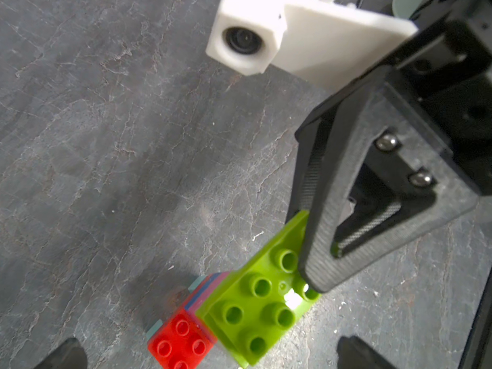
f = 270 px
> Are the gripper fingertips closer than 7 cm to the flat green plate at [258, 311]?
yes
